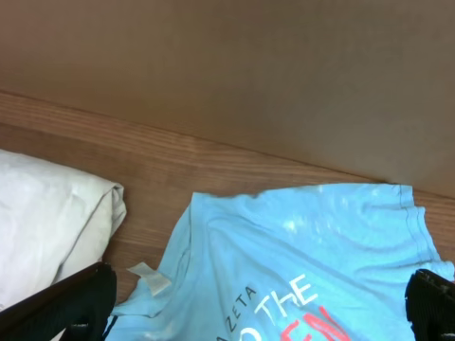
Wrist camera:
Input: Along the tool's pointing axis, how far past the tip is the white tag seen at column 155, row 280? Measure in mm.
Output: Something like 205 mm.
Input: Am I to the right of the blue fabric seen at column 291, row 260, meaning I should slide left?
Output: No.
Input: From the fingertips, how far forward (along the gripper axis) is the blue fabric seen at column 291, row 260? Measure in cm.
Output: Looks like 24.2 cm.
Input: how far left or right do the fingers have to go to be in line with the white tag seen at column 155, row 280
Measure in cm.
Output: About 13.1 cm to the left.
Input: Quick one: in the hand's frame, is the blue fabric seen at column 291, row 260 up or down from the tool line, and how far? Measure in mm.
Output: Move the gripper 213 mm down.
